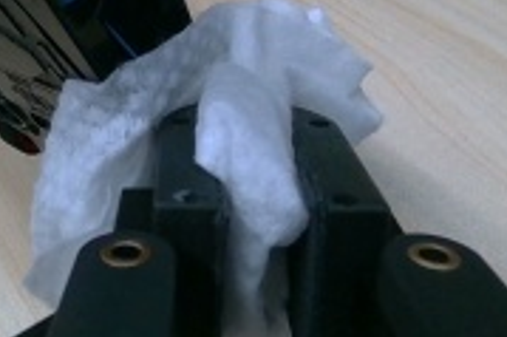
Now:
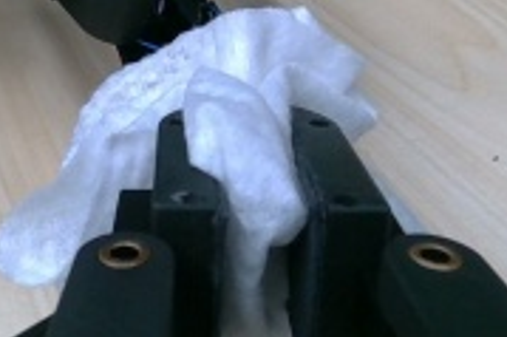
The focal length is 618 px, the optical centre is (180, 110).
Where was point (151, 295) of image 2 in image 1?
on the gripper
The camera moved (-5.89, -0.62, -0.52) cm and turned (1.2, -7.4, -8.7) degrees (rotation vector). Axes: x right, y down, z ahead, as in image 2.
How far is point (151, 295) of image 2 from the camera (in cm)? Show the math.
Same point in image 1: it moves with the camera, so can't triangulate
Depth ≈ 6.0 cm
